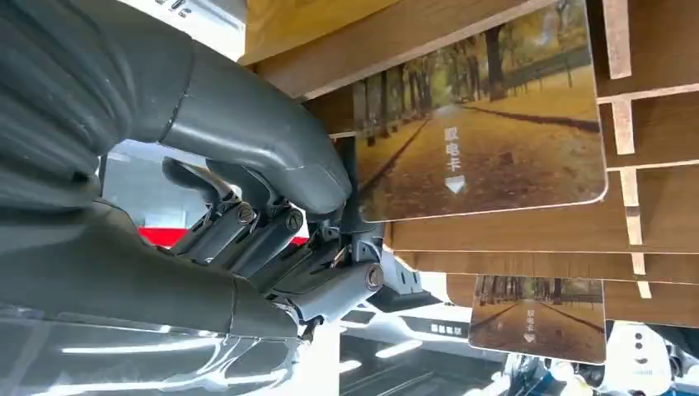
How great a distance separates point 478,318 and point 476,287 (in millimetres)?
15

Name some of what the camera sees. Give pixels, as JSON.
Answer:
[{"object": "card", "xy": [494, 124]}]

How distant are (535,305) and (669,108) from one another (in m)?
0.10

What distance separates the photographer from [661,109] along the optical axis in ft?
0.31

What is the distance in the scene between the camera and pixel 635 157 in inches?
3.74

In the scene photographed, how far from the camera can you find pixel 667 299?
153 millimetres

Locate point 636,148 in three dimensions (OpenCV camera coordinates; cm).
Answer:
(7.7, -1.4, 9.5)

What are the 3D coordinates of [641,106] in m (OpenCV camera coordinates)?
(0.079, -0.025, 0.096)

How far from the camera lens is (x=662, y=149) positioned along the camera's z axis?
9.2cm

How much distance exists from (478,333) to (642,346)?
206.9cm

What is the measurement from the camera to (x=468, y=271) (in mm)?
182

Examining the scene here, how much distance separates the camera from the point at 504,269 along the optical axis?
0.17 m

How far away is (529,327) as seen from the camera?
0.510 feet

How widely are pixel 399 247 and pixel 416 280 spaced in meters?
1.55

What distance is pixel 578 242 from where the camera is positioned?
0.443 feet
